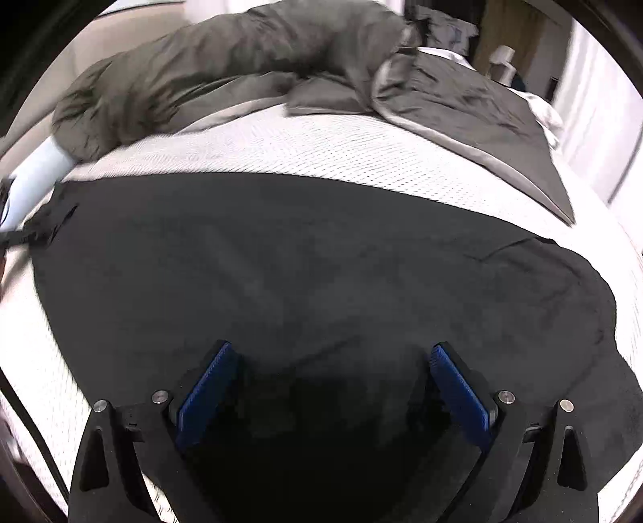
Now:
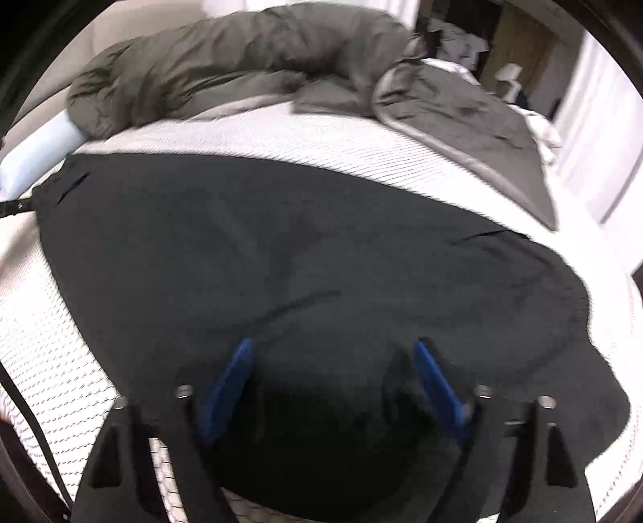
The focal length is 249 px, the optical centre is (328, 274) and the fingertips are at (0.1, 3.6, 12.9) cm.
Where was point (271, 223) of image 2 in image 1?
[272, 242]
